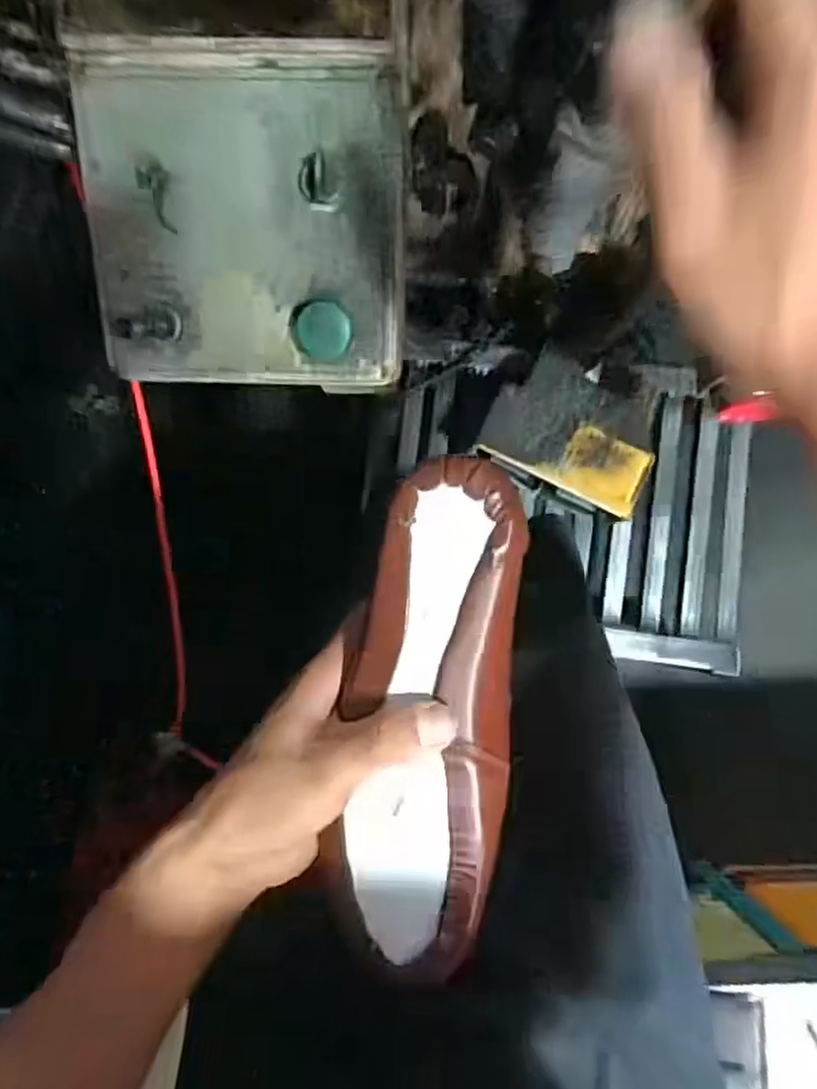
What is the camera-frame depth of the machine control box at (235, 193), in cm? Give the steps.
Edges: (248, 37), (248, 385)
True size across the view ≈ 28.0 cm
Apparent size = 385 − 37 = 348 px
Focal length ≈ 690 px
Distance from the camera = focal length × true size / apparent size = 690 × 28.0 / 348 = 55.5 cm
